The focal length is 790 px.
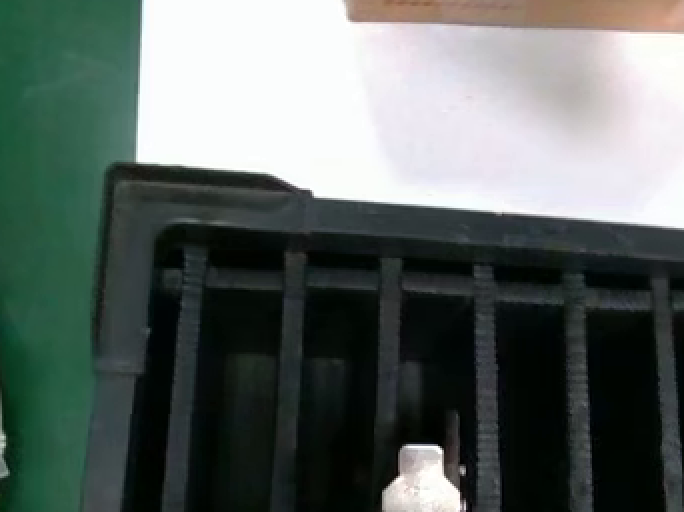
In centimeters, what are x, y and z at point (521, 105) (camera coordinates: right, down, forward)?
(11.5, -9.6, 50.5)

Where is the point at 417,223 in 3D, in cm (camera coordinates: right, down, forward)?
(3.0, -1.3, 30.9)

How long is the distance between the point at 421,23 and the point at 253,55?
10.9cm

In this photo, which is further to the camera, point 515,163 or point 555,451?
point 515,163

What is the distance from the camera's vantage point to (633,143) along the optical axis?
0.504 metres

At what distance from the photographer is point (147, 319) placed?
0.966ft

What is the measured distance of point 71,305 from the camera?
1114 mm

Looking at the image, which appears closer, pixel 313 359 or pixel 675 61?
pixel 313 359

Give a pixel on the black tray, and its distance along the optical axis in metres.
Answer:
(125, 501), 0.276 metres

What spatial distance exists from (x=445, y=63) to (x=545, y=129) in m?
0.076

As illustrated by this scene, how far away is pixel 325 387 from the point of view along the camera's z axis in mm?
385

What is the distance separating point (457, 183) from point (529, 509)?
0.216m

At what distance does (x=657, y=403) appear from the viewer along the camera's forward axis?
0.321 m

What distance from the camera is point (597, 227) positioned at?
0.314m

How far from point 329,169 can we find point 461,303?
0.565 feet

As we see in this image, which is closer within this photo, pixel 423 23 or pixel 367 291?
pixel 367 291

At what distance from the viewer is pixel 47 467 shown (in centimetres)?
102.7

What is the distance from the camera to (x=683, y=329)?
34.4cm
